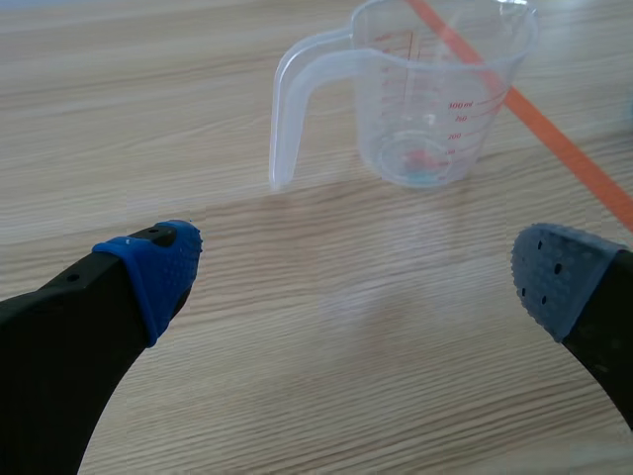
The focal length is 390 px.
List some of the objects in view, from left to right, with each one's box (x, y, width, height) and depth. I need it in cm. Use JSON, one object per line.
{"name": "clear plastic measuring cup", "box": [270, 0, 268, 189], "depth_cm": 17.3}
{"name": "orange tape strip", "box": [407, 0, 226, 233], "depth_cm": 25.0}

